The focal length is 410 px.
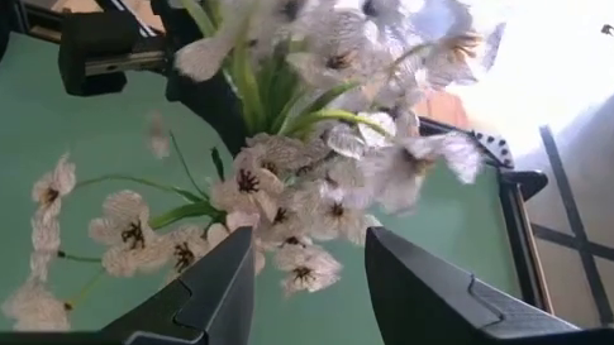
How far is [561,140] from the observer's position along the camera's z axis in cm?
234.3

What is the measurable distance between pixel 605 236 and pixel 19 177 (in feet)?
7.557

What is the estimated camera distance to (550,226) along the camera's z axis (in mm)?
1898

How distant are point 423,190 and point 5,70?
58.0 centimetres

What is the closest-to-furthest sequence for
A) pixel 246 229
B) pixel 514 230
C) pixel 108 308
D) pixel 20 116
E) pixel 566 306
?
pixel 246 229 < pixel 108 308 < pixel 20 116 < pixel 514 230 < pixel 566 306

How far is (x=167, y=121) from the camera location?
0.532 meters

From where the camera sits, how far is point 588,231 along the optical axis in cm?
194.8

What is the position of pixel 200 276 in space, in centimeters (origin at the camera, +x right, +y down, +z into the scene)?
(-2.0, 1.9, 7.5)

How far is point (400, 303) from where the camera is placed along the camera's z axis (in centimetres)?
8.4

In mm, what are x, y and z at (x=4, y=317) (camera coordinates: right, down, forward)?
(-271, 131, 347)

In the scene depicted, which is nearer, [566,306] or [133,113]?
[133,113]

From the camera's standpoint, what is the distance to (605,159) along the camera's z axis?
2353 millimetres

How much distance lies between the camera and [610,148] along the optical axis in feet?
7.995

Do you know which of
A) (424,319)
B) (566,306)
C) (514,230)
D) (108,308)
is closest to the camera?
(424,319)

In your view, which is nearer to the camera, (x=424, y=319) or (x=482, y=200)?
(x=424, y=319)

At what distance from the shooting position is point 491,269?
1.788 ft

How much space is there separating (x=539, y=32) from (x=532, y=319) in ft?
11.846

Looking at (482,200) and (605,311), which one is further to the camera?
(605,311)

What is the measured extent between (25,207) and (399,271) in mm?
452

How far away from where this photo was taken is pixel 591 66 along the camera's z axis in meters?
2.995

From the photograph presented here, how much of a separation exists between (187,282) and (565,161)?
8.402 feet

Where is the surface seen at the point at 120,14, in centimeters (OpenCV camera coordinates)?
(-10.7, -9.1, 23.0)

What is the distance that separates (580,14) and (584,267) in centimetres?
256.4
